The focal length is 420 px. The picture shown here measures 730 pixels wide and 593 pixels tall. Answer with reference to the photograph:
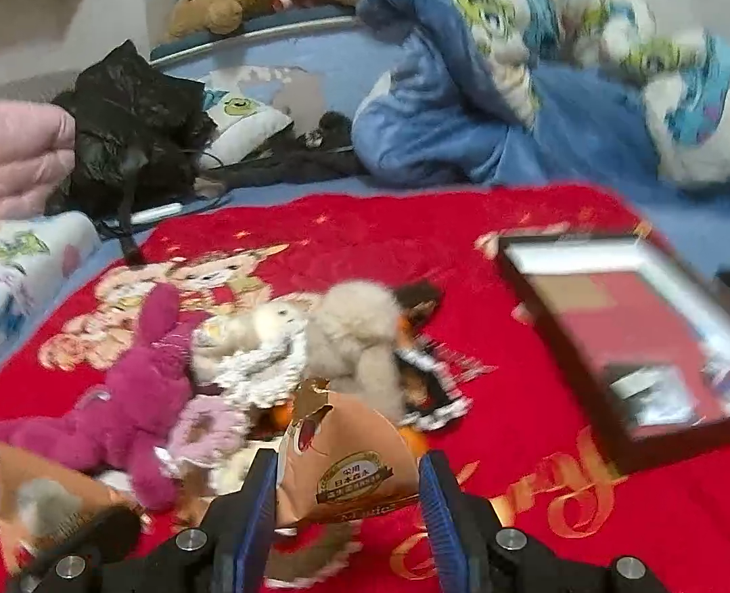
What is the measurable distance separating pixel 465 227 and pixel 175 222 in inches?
21.49

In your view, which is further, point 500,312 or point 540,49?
point 540,49

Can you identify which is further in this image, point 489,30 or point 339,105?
point 339,105

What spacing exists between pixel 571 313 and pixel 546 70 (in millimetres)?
773

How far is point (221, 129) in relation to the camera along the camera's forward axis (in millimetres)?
1125

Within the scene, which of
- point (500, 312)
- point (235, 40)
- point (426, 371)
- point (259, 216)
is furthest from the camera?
point (235, 40)

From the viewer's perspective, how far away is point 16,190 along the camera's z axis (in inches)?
30.94

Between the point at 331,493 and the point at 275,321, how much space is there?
22.2 centimetres

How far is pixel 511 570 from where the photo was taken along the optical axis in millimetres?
63

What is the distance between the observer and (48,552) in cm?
7.3

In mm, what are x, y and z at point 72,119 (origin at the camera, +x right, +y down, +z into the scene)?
(-813, -541, 896)

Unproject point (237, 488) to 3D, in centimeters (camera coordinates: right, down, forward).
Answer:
(-6.9, 10.2, 20.1)

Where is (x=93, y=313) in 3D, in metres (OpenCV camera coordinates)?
(-0.364, 0.011, 0.474)

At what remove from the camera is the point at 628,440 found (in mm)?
198

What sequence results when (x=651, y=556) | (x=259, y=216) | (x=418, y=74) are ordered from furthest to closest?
(x=418, y=74) > (x=259, y=216) > (x=651, y=556)

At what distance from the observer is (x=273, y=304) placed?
13.16 inches

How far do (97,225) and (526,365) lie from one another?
871mm

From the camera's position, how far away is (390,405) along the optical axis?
229mm

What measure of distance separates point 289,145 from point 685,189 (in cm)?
103.6

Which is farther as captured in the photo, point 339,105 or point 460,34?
point 339,105

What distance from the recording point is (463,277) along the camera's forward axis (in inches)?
18.36

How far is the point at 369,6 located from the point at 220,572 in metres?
1.083

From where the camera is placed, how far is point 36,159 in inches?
32.38
